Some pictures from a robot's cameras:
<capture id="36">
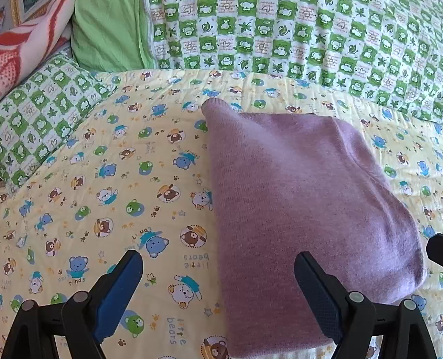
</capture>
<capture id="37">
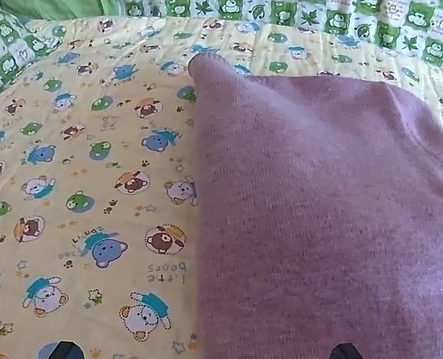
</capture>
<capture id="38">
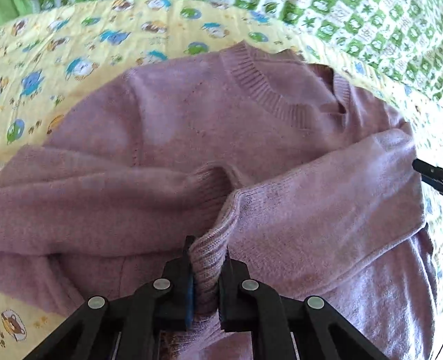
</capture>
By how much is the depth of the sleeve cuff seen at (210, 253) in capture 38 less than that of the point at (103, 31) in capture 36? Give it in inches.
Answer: 12.1 inches.
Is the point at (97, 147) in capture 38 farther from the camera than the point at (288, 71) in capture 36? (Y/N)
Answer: N.
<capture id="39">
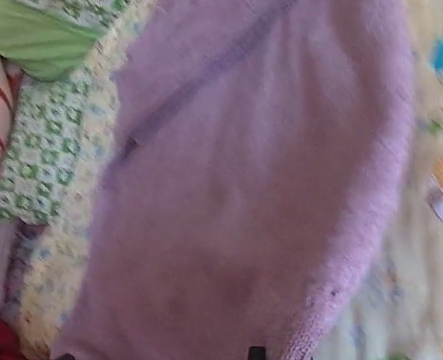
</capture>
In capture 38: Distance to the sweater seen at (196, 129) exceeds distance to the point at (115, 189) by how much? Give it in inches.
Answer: ~1.8 inches.
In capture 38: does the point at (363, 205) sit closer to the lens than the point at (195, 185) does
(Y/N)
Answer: N.
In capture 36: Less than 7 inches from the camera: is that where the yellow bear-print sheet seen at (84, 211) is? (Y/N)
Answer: N.
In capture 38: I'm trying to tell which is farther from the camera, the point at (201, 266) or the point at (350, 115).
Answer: The point at (350, 115).
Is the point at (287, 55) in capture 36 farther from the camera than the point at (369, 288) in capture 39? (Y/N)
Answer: Y.
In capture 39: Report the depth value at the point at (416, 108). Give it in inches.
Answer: ~6.4 inches.
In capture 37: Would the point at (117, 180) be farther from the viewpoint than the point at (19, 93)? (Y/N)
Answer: N.
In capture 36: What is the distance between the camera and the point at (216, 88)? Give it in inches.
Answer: ~16.5 inches.
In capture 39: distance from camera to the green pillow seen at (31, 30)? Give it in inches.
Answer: ~33.5 inches.
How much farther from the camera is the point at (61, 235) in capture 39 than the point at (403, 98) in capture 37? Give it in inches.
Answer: 19.8 inches.
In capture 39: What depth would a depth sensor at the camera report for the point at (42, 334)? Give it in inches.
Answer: ~28.1 inches.
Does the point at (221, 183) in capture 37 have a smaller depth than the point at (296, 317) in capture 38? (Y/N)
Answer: N.
